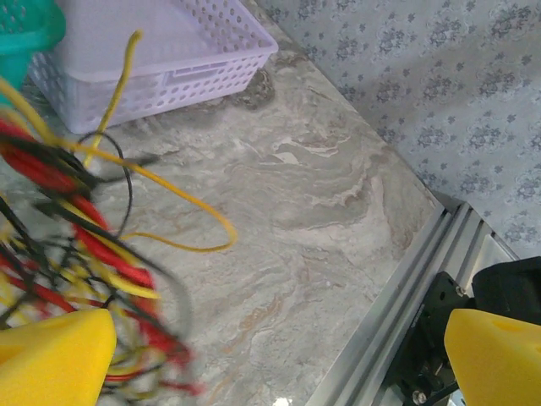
camera to the aluminium rail at (x=397, y=296) distance pls
Answer: Estimated at 40.7 centimeters.
How far does the camera sit from point (x=123, y=375)?
Answer: It's 23.1 centimeters away.
which one closer to camera, point (x=414, y=368) or point (x=507, y=297)?
Answer: That's point (x=507, y=297).
Find the depth of point (x=505, y=60).
Answer: Estimated at 49.3 centimeters.
Point (x=448, y=163) nearer to the lens than point (x=214, y=135)?
Answer: no
What's the distance to point (x=391, y=25) from the camera position?
Answer: Close to 56.9 centimeters.
